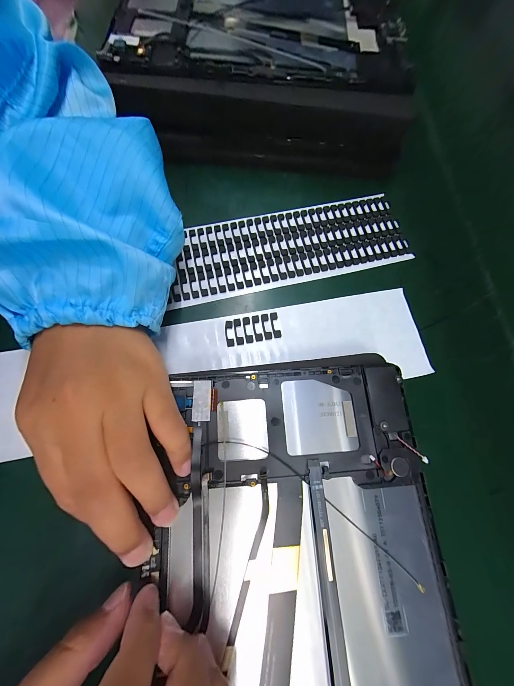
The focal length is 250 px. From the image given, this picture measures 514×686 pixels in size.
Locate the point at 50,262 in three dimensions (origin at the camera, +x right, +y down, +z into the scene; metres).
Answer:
(-0.104, -0.040, 0.125)

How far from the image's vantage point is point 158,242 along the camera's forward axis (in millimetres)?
157

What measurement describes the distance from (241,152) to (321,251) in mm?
117

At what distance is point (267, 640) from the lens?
114 mm

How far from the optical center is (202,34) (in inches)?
7.88

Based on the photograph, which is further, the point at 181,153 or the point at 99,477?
the point at 181,153

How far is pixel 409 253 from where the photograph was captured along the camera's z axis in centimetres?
21.0

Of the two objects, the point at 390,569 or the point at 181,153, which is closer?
the point at 390,569

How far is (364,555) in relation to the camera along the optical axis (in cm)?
12.6

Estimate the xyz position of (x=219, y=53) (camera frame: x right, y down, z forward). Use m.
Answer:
(-0.029, -0.222, 0.191)

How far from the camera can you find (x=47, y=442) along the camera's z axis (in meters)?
0.10

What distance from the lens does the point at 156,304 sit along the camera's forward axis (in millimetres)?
149

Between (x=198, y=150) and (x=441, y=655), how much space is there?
1.191 ft

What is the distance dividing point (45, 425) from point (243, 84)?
0.26 meters

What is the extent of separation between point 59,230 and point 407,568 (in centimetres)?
23.5

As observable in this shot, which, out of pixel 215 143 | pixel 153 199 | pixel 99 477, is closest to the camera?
pixel 99 477

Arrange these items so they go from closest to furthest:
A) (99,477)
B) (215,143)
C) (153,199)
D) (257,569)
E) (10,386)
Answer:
(99,477) → (257,569) → (153,199) → (10,386) → (215,143)

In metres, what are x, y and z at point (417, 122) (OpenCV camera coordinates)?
(0.121, -0.167, 0.188)

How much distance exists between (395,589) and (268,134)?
0.31 meters

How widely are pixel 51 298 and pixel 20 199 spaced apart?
0.145 feet

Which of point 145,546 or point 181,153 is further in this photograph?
point 181,153

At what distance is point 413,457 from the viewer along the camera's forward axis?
13.8 cm

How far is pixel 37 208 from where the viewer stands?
0.365ft
